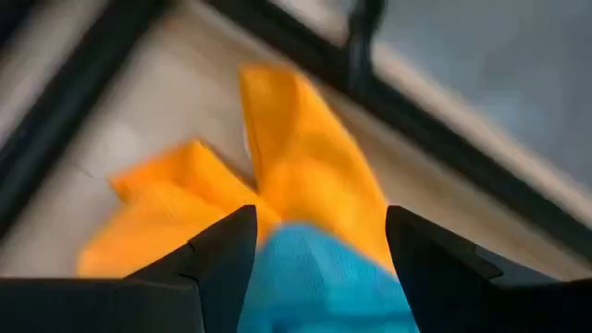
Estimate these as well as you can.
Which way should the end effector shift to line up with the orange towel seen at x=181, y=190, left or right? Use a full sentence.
The orange towel seen at x=181, y=190 is positioned to the gripper's left.
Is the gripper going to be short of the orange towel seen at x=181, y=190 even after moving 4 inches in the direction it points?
no
